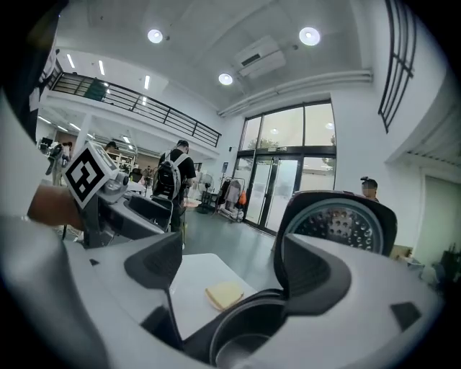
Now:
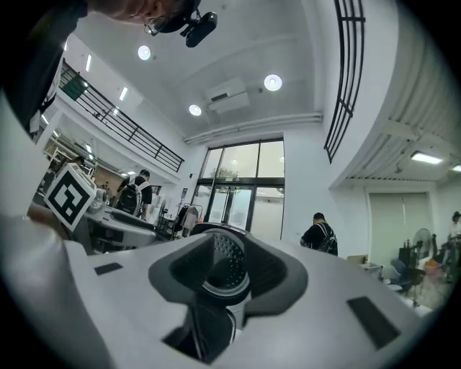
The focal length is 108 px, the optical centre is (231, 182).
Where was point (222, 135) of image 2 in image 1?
[260, 101]
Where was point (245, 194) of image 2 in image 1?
[291, 165]
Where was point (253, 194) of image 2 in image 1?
[300, 164]
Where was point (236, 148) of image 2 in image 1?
[276, 114]
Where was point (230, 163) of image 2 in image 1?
[270, 133]
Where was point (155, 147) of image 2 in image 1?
[190, 125]
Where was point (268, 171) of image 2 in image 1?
[315, 138]
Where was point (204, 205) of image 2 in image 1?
[247, 177]
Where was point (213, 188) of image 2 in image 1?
[255, 160]
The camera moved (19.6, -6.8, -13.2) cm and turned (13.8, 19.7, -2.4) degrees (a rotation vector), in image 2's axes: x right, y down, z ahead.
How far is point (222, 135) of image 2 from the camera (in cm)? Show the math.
Same point in image 1: (260, 101)
Lens distortion: too large to triangulate
Depth by eye ≈ 461.2 cm
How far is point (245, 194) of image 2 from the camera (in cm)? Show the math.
Same point in image 1: (291, 165)
Lens distortion: too large to triangulate
Depth by eye ≈ 354.2 cm
